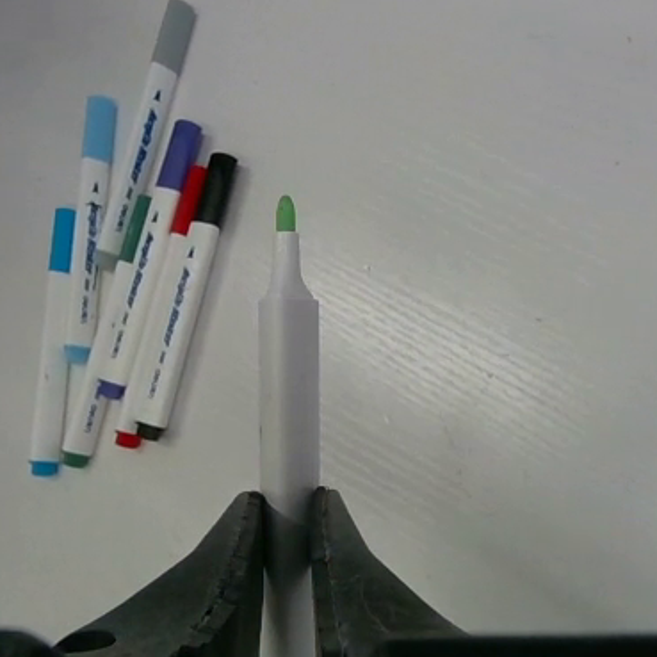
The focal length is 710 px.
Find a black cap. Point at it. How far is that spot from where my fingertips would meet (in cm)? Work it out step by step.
Where the fingertips would meet: at (290, 507), depth ≈ 14.9 cm
Black cap: at (223, 166), depth ≈ 28.5 cm
Ahead = object depth − fingertip depth = 28.5 − 14.9 = 13.6 cm
Right of the fingertips ≈ -3.2 cm
Down from the fingertips ≈ -12.1 cm
Straight-line distance = √(ahead² + right² + down²) = √(13.6² + (-3.2)² + (-12.1)²) = 18.5 cm
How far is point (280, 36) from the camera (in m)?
0.291
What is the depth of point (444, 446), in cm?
24.9
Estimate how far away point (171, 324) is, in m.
0.285
